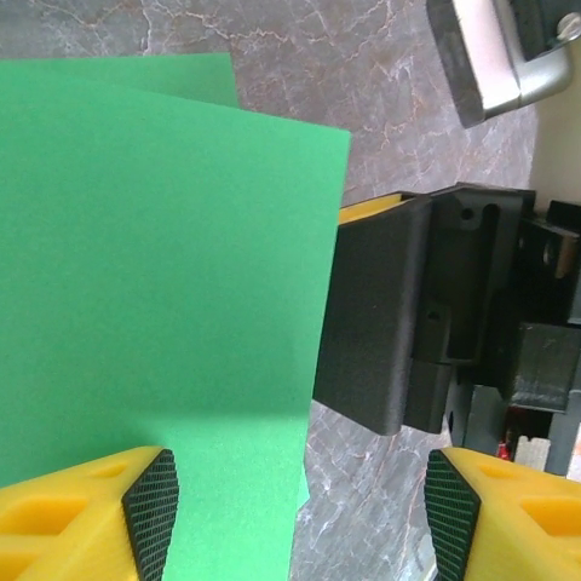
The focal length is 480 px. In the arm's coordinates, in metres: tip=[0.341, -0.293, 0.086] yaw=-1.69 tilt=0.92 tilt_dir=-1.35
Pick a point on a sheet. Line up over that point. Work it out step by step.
Sheet: pixel (131, 266)
Where the gripper would land: (258, 449)
Gap right in the image ≈ -0.021 m
Gap up in the image ≈ 0.041 m
Image right, in the arm's axes = (cos(yaw), sin(yaw)) = (cos(-1.69), sin(-1.69)) = (-0.119, -0.993)
Image up, in the arm's axes = (-sin(yaw), cos(yaw)) = (0.993, -0.119)
Move = gap right × image right + gap up × image up = -0.021 × (-0.119, -0.993) + 0.041 × (0.993, -0.119) = (0.043, 0.016) m
New position = tip + move = (0.341, -0.293) + (0.043, 0.016) = (0.384, -0.277) m
Length of the move = √(0.043² + 0.016²) = 0.046 m
Lined up to begin with (within 0.02 m)? 0.046 ≥ 0.02, so no
